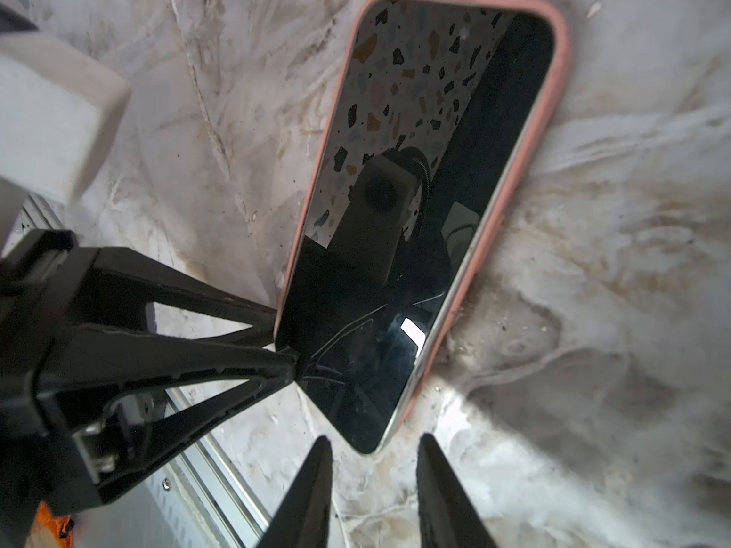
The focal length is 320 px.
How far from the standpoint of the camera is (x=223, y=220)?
188mm

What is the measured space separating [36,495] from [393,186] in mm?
148

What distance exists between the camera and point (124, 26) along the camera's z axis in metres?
0.226

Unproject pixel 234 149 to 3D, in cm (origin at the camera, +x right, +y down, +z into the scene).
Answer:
(-7.1, -6.3, 17.4)

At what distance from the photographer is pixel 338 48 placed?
128 mm

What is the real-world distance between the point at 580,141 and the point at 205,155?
18.8 centimetres

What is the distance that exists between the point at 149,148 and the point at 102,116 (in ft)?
0.608

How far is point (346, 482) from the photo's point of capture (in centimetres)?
15.8

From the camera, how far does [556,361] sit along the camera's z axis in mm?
98

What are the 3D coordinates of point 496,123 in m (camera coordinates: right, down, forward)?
(0.038, -0.040, 0.089)

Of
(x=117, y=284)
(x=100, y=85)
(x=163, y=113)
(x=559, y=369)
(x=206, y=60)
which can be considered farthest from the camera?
(x=163, y=113)

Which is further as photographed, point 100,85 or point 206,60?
point 206,60

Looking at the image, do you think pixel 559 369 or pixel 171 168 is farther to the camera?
pixel 171 168

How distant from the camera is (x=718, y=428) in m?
0.078

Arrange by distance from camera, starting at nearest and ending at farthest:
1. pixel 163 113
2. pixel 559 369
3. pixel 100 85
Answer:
pixel 100 85 < pixel 559 369 < pixel 163 113

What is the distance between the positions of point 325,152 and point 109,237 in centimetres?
27.1

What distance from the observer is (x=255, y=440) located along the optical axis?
19.9 cm

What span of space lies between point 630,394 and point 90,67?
6.34 inches

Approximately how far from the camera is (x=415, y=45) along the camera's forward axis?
0.330 ft

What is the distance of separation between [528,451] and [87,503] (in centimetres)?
15.2

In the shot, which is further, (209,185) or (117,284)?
(209,185)

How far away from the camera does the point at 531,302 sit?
0.099 m

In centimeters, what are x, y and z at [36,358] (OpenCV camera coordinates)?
(-9.1, 2.2, 9.1)
